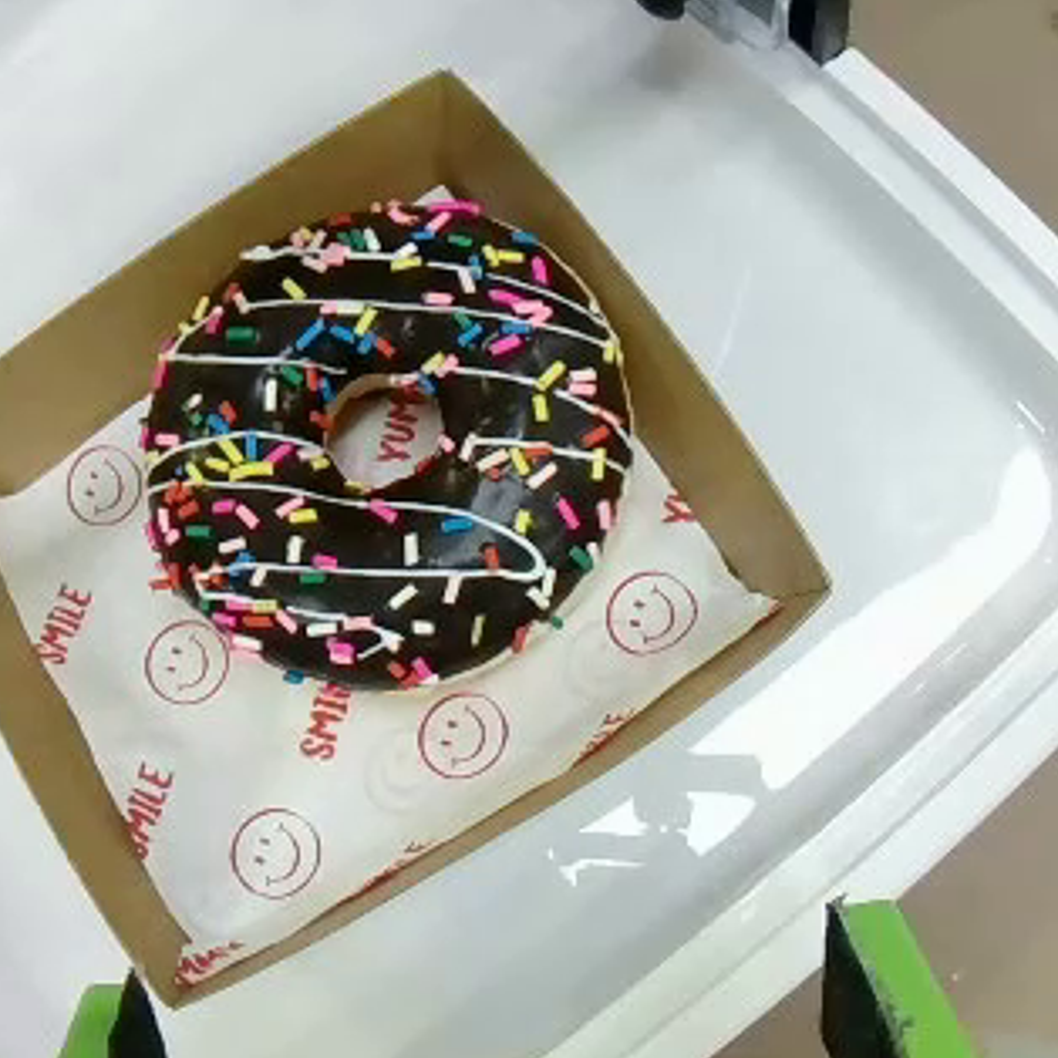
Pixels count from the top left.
Q1. Along the viewing direction, how far away is the chocolate donut at pixel <402, 581>? (Unit: centimeters) Just the number.
A1. 20.9

Q2. Planning a pinch grasp on the chocolate donut at pixel <402, 581>: how wide is it? (Unit: centimeters) Just the number.
A2. 8.9

